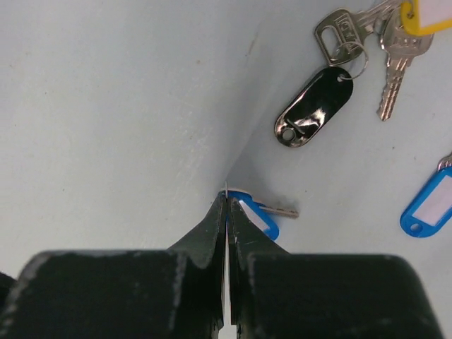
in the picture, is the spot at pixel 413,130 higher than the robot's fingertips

yes

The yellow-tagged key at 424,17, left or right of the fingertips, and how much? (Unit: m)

right by 0.092 metres

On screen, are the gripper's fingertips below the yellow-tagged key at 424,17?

yes

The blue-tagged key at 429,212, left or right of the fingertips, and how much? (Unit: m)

right by 0.120 metres

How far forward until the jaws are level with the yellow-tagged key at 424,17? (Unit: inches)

2.2 inches

